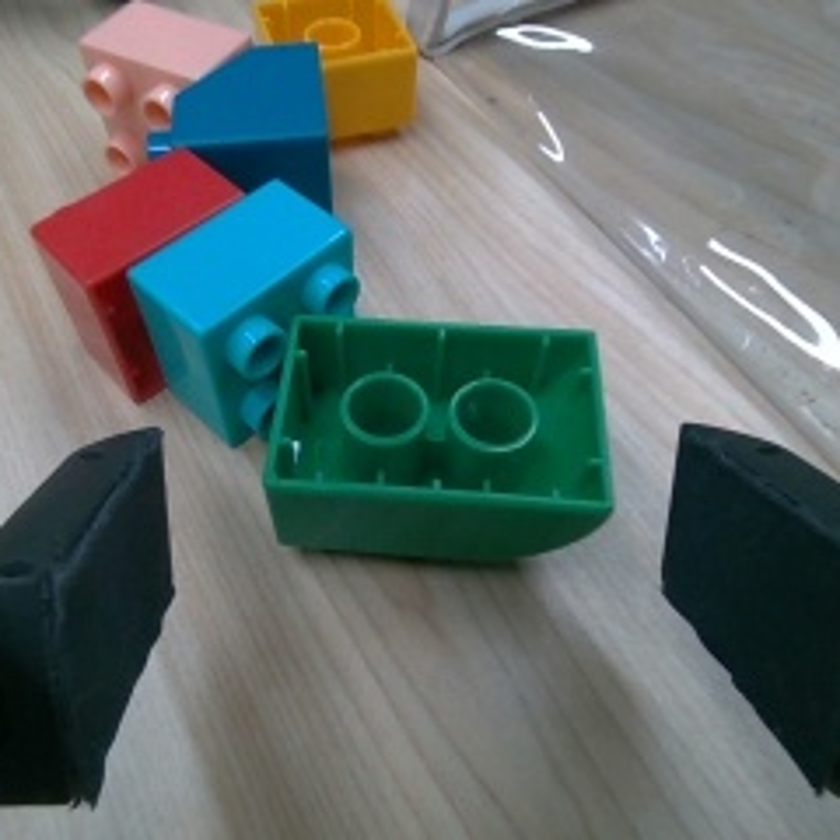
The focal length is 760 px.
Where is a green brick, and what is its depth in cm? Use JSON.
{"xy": [435, 435], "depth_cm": 11.5}
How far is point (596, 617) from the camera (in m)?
0.118
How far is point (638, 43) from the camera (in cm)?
20.7
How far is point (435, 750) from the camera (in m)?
0.108
